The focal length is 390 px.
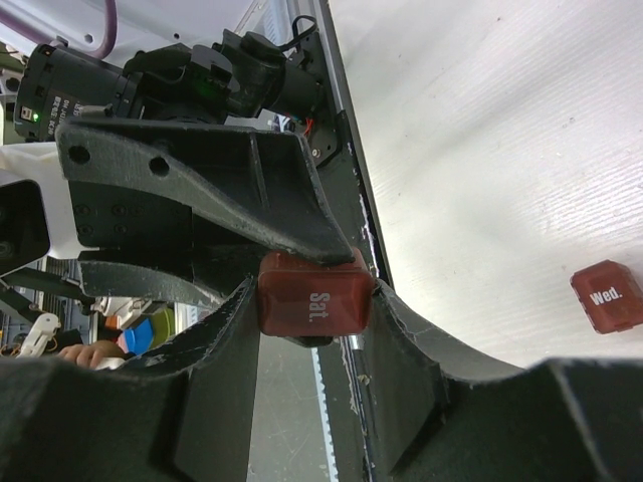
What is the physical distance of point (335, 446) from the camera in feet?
1.37

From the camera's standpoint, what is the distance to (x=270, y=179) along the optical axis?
0.554ft

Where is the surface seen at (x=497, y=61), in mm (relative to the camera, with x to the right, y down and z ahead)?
(147, -150, 324)

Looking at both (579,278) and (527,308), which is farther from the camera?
(527,308)

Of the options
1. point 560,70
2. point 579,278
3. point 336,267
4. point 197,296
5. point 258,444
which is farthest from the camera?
point 258,444

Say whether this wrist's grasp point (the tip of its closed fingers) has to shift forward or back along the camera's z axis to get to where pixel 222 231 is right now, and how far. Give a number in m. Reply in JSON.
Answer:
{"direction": "forward", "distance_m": 0.046}

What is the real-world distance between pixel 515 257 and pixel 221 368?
0.27 m

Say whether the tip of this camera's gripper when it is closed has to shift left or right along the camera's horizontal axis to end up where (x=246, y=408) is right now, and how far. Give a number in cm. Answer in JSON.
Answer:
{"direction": "left", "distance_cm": 2.0}

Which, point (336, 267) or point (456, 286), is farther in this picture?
point (456, 286)

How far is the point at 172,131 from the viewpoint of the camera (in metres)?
0.16

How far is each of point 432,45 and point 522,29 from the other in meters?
0.09

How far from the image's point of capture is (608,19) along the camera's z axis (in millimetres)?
264

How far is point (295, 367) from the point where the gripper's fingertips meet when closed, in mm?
366

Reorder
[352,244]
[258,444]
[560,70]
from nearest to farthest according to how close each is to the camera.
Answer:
1. [560,70]
2. [352,244]
3. [258,444]

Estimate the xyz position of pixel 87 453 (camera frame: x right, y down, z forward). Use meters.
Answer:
(-0.025, 0.023, 0.042)

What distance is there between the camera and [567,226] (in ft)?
0.89

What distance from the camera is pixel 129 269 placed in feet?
0.57

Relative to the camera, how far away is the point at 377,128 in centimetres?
42.6

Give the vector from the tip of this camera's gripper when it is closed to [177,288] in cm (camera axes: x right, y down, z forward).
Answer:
(-6.2, 0.4, 2.3)

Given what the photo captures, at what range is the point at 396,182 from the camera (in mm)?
397

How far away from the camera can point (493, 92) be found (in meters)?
0.32

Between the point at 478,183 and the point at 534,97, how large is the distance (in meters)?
0.07

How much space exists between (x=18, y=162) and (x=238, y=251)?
104 millimetres

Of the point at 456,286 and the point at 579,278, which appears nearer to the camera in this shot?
the point at 579,278

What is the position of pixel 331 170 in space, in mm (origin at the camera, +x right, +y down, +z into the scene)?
(12, -87, 475)

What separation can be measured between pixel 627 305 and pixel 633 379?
24.0 cm

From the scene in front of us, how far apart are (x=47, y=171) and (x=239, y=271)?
9.9cm
